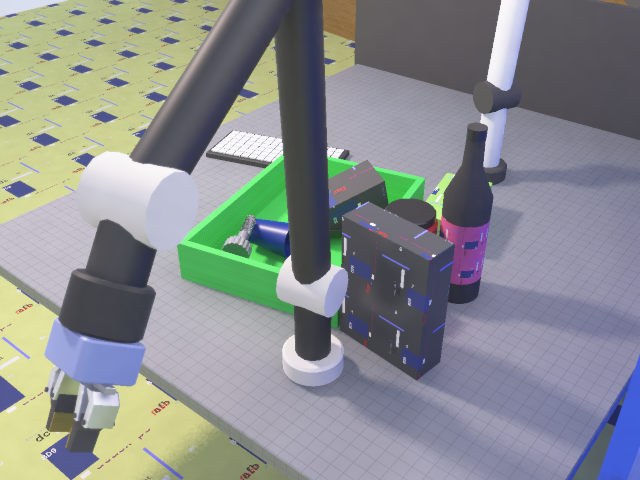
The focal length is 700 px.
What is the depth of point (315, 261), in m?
0.901
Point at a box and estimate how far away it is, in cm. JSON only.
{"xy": [395, 288], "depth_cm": 96.8}
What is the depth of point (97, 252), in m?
0.576
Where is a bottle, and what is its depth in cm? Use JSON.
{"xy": [468, 217], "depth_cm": 107.0}
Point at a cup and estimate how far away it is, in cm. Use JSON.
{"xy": [271, 236], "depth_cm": 123.9}
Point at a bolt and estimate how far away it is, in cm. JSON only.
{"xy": [241, 241], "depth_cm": 117.3}
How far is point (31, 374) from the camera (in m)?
2.075
